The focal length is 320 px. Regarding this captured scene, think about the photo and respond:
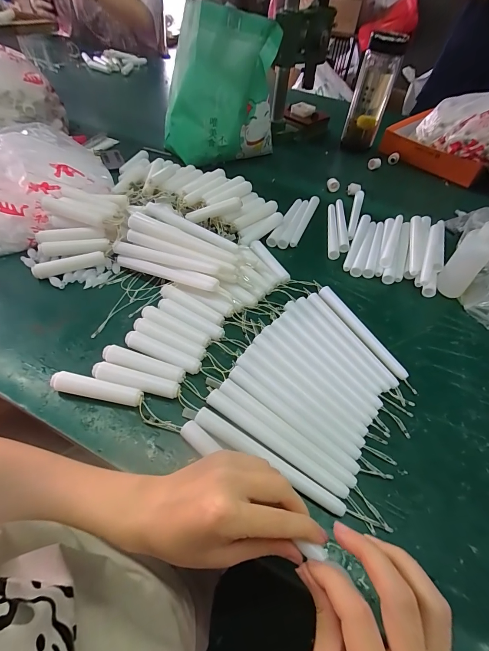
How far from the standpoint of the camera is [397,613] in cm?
15.8

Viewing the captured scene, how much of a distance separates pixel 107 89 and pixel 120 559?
1306 mm

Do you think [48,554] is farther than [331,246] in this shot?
No

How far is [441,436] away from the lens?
1.045 ft

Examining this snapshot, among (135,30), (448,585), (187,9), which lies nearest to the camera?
(448,585)

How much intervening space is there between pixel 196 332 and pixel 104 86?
1.15 m

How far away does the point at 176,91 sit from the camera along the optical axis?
2.032 ft

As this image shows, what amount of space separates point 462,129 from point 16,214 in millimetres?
815

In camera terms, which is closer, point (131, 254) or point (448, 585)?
point (448, 585)

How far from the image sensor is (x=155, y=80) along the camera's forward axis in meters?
1.04

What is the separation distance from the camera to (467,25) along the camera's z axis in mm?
893

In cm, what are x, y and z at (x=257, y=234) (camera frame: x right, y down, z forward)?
(2.1, -14.5, 50.5)

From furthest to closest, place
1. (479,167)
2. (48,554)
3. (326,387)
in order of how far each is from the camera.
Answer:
(479,167), (48,554), (326,387)

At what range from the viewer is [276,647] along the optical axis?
0.73 meters

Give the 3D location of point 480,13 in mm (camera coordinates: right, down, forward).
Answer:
(646, -855, 864)

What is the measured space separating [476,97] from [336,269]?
533mm

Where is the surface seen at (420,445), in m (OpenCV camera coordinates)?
(0.173, 0.118, 0.311)

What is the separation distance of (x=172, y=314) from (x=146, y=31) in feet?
4.52

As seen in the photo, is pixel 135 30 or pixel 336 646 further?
pixel 135 30

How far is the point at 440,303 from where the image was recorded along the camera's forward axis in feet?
1.46

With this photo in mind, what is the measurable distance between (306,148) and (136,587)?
2.914 feet

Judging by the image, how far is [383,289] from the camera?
1.505 feet

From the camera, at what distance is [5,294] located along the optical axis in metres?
0.42
